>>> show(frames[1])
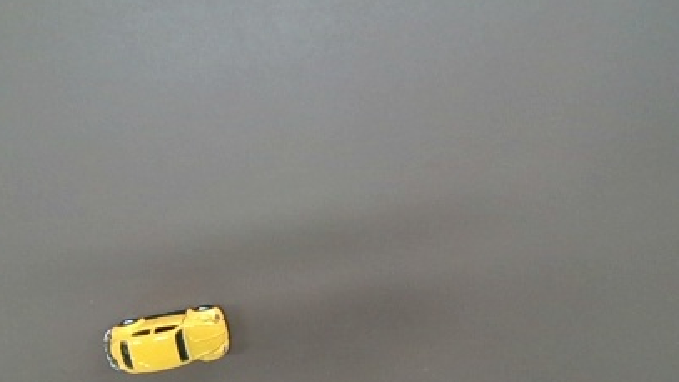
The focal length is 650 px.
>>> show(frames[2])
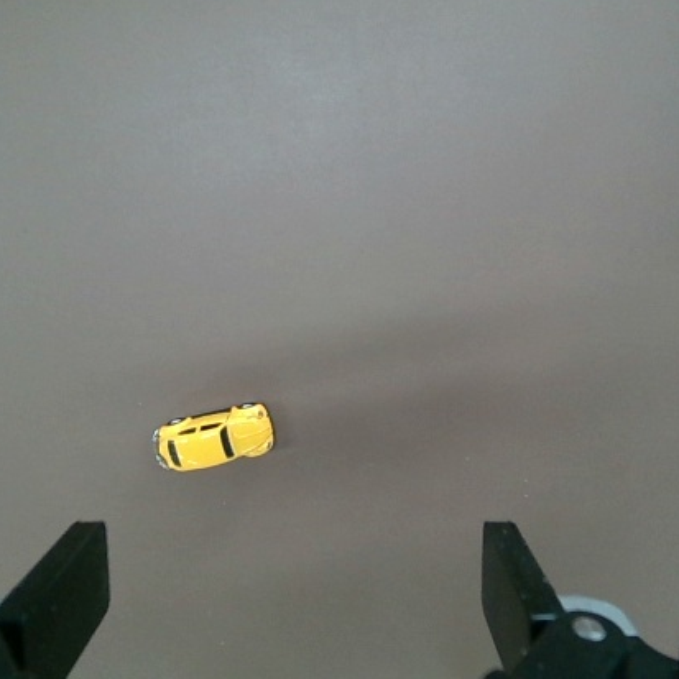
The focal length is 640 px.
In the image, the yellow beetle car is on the left.
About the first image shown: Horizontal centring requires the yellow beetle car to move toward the right.
